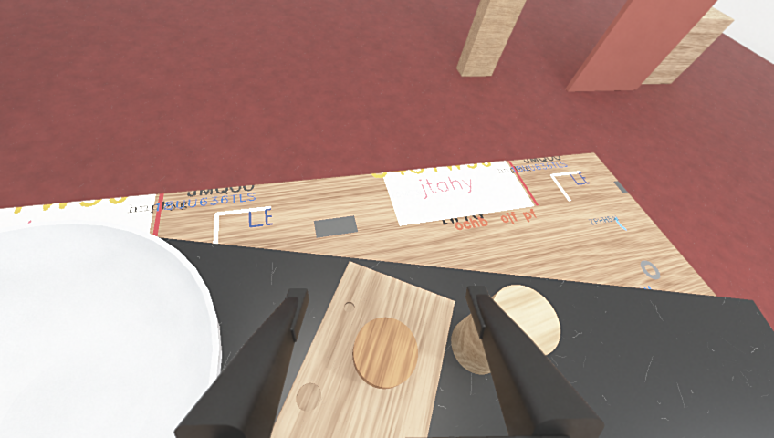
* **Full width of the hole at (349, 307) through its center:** 0.9 centimetres
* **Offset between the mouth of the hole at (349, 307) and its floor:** 0.4 centimetres
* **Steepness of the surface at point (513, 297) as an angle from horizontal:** 0°
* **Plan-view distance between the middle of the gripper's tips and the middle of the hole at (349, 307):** 2.7 centimetres
